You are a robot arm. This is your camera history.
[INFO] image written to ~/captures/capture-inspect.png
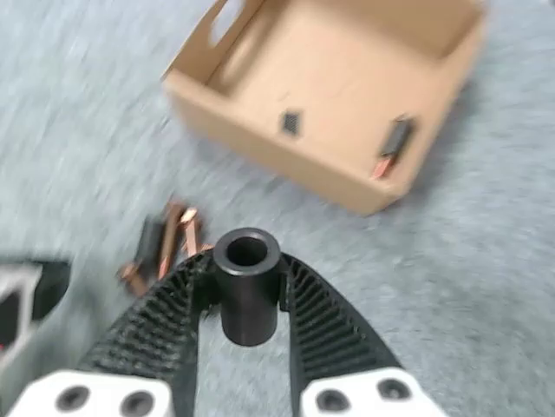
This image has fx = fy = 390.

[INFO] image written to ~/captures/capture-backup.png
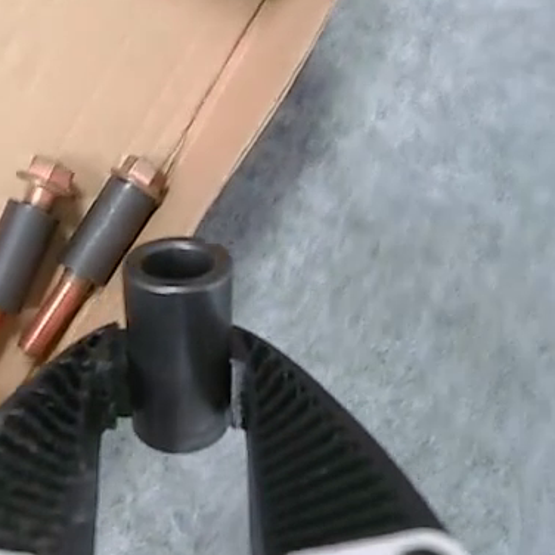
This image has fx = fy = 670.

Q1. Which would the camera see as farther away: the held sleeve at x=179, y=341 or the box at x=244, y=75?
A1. the box

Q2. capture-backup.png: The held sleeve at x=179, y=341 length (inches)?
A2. 1.6 inches

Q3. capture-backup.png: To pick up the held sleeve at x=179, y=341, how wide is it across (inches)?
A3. 0.8 inches

